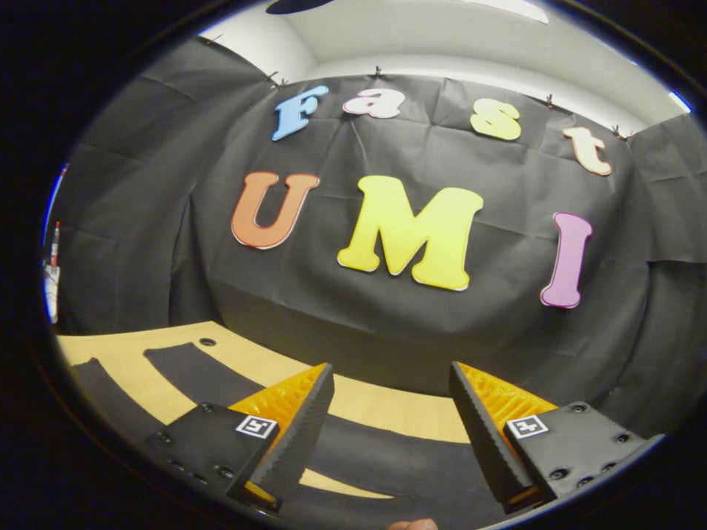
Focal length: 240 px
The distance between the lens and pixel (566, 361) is 46.4 cm.
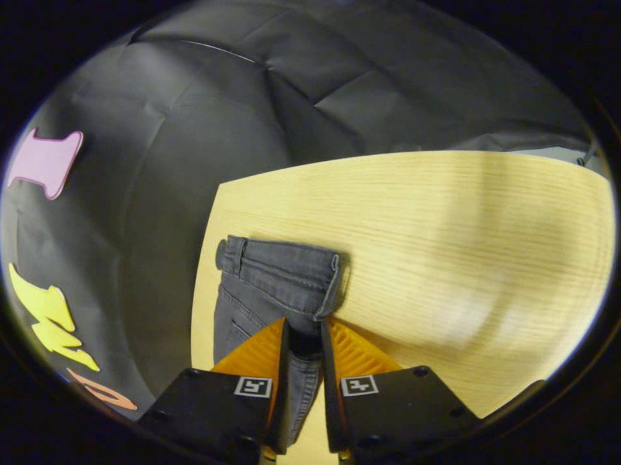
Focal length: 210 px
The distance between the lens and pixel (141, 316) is 32.4 cm.
